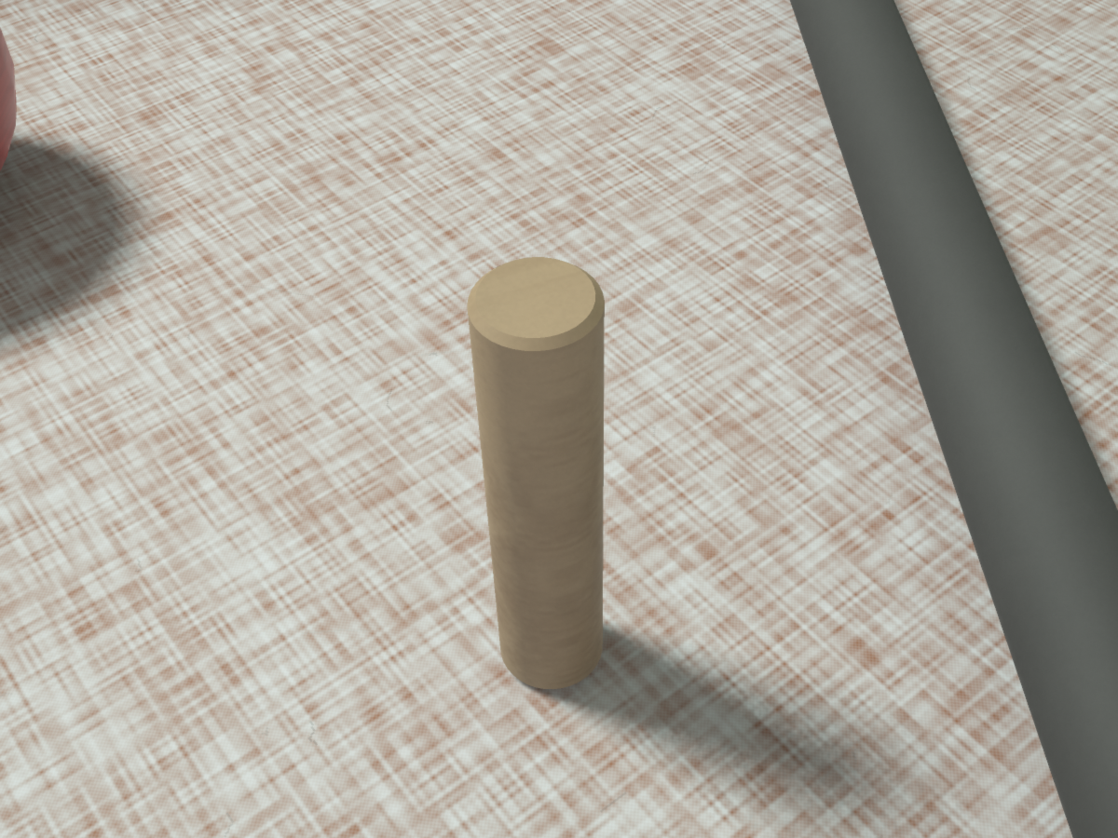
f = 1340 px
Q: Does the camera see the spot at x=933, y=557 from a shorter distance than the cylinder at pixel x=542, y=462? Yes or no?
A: no
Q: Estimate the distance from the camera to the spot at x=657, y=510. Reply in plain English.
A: Its depth is about 259 mm.
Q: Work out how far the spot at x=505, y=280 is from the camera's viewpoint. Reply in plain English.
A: 179 mm.
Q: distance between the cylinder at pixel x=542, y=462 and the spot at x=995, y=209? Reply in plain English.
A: Looks like 179 mm.
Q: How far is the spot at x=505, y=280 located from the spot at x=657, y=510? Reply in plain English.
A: The distance is about 92 mm.
